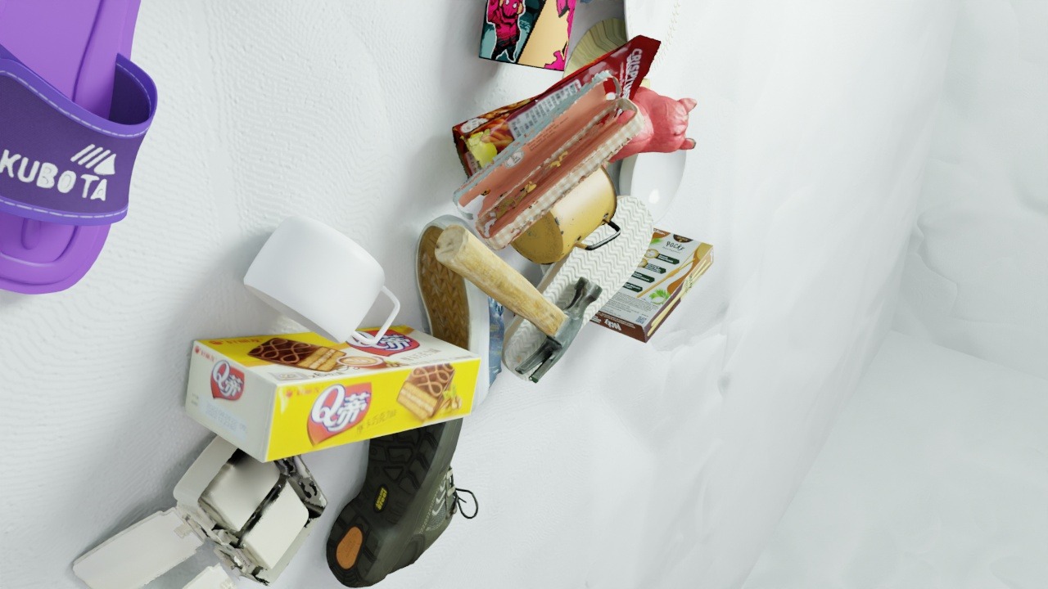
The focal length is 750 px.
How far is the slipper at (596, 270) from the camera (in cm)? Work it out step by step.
Opposite edges: (502, 359), (650, 212)
Physical size across the view ~ 25.2 cm
Apparent size = sqrt((650 - 502)**2 + (359 - 212)**2) = 209 px
Distance from the camera = focal length * physical size / apparent size = 750 * 25.2 / 209 = 90.4 cm
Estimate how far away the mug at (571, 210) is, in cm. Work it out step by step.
Opposite edges: (524, 257), (612, 182)
Physical size across the view ~ 12.4 cm
Apparent size = sqrt((612 - 524)**2 + (257 - 182)**2) = 116 px
Distance from the camera = focal length * physical size / apparent size = 750 * 12.4 / 116 = 80.2 cm
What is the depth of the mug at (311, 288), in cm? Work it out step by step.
Opposite edges: (265, 242), (391, 324)
Physical size across the view ~ 11.9 cm
Apparent size = sqrt((391 - 265)**2 + (324 - 242)**2) = 150 px
Distance from the camera = focal length * physical size / apparent size = 750 * 11.9 / 150 = 59.5 cm
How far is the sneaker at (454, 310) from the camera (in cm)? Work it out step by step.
Opposite edges: (425, 227), (494, 381)
Physical size across the view ~ 17.4 cm
Apparent size = sqrt((494 - 425)**2 + (381 - 227)**2) = 169 px
Distance from the camera = focal length * physical size / apparent size = 750 * 17.4 / 169 = 77.2 cm
